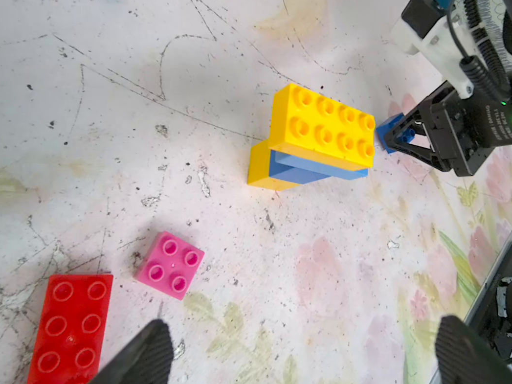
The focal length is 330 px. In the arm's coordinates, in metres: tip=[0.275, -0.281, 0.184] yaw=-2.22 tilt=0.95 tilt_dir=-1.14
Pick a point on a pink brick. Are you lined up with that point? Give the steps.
Pink brick: pixel (172, 263)
Going straight down, the gripper lands at: (177, 300)
Gap right in the image: about -0.007 m
Gap up in the image: about 0.021 m
Image right, in the arm's axes = (cos(yaw), sin(yaw)) = (cos(-2.22), sin(-2.22)) = (-0.605, -0.797)
Image up, in the arm's axes = (-sin(yaw), cos(yaw)) = (0.797, -0.605)
Move = gap right * image right + gap up * image up = -0.007 * (-0.605, -0.797) + 0.021 * (0.797, -0.605) = (0.021, -0.007) m
New position = tip + move = (0.275, -0.281) + (0.021, -0.007) = (0.296, -0.288) m
Distance to move = sqrt(0.021^2 + (-0.007)^2) = 0.022 m
Lined up (within 0.02 m)? 0.022 >= 0.02, so no
